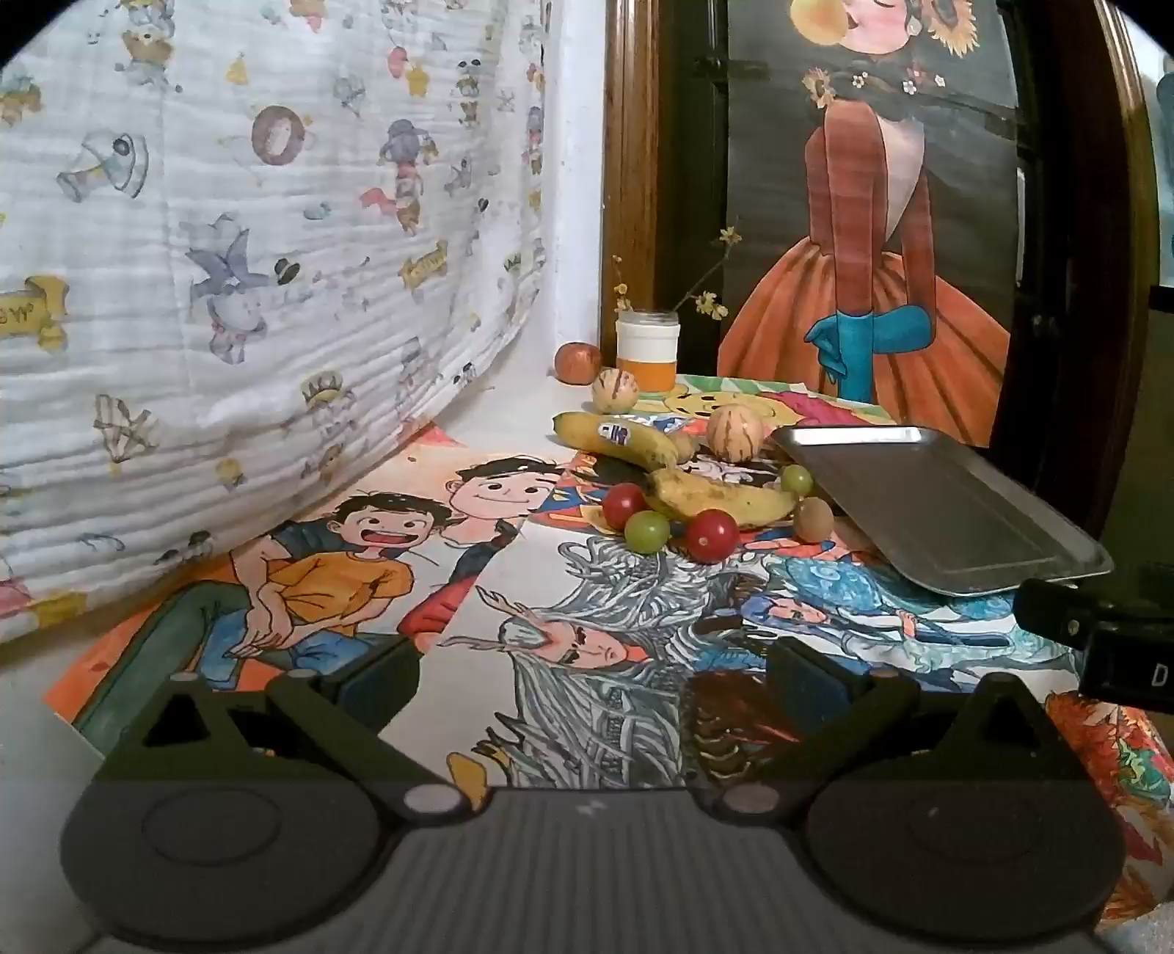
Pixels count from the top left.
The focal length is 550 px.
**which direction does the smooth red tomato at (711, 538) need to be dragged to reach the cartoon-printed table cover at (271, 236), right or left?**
left

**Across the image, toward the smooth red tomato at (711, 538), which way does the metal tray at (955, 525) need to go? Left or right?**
left

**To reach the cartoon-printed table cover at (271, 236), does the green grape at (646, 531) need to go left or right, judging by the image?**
left

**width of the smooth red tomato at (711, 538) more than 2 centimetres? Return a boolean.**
true

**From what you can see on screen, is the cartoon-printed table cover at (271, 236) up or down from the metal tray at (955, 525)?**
up

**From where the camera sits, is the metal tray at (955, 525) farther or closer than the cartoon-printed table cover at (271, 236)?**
farther

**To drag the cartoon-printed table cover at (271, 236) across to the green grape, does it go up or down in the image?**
down

